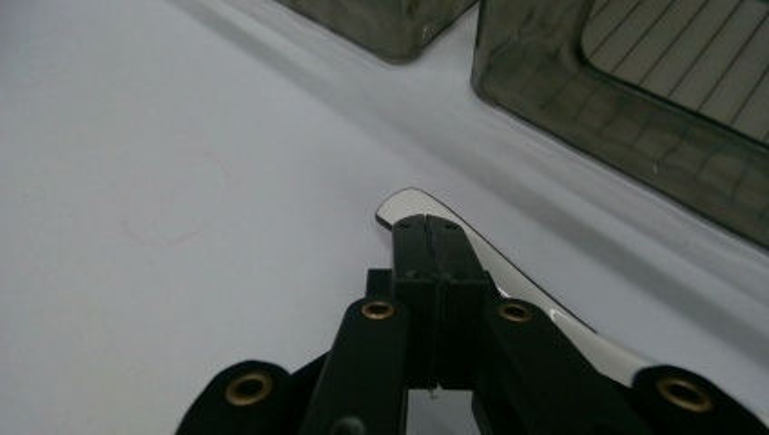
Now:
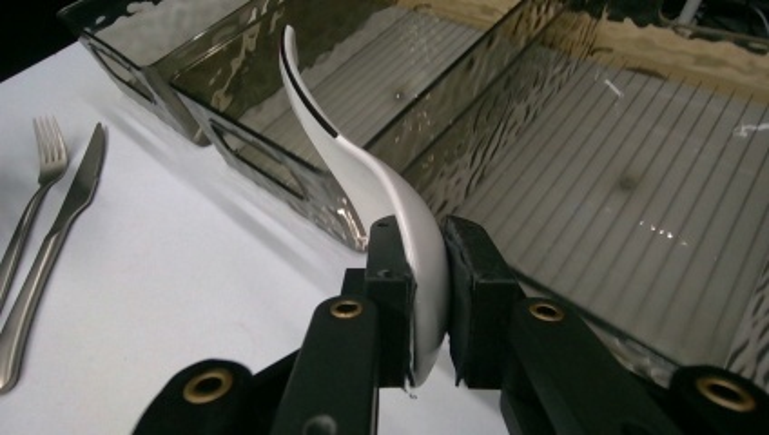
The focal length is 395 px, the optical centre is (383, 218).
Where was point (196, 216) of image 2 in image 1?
[149, 21]
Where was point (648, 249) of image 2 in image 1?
out of view
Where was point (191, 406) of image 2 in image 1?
on the gripper
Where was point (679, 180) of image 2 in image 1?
out of view
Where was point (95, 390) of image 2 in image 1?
out of view
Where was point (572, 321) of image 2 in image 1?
on the gripper
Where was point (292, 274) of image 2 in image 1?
[292, 91]
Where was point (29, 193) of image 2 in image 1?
out of view
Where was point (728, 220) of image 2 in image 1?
out of view
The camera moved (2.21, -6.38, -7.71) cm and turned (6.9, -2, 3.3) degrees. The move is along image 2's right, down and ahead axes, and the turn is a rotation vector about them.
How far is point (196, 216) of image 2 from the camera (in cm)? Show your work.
In image 1: (149, 21)
Lens distortion: small
Without the rotation = (149, 21) rotated by (-6.9, 2, -3.3) degrees = (169, 93)
Shift in y = 93 - 216 = -123 px
Pixels from centre = 93 - 218 = -125 px
Depth = (focal length * move down - pixels from centre * move ahead) / shift = (395 * (-6.38) - (-125) * (-7.71)) / (-123) = (-2520.1 - 963.75) / (-123) = -3483.85 / (-123) = 28.3 cm
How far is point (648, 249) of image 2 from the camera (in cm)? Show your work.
In image 1: out of view, so can't triangulate
Estimated depth: about 21.4 cm
